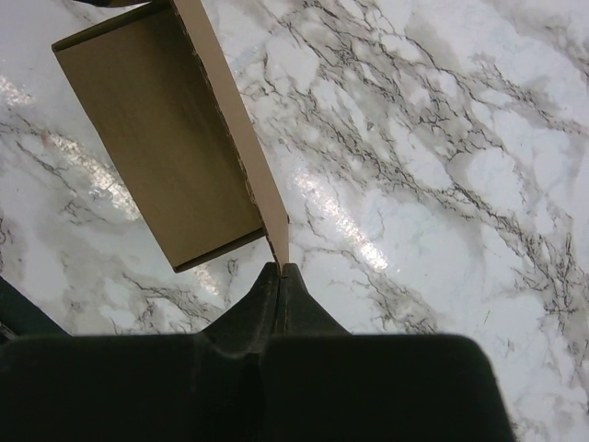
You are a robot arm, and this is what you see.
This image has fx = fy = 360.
Tell me how far into the scene the paper box at (156, 138) sits, measured from the camera. Answer in centimetres. Round it. Leave out the unit.
Answer: 16
Which one is more distant from the lens: the point at (155, 383) or the point at (510, 282)?
Answer: point at (510, 282)
Find the distance between the point at (510, 282) and the paper box at (156, 138). Answer in centimetres. Round it. Leave out the unit.
Answer: 32
